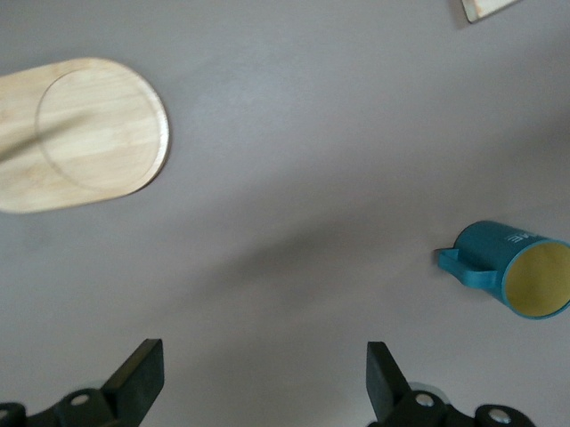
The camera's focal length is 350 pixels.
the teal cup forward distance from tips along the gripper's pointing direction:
22.9 cm.
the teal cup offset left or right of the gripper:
Right: 27.5 cm.
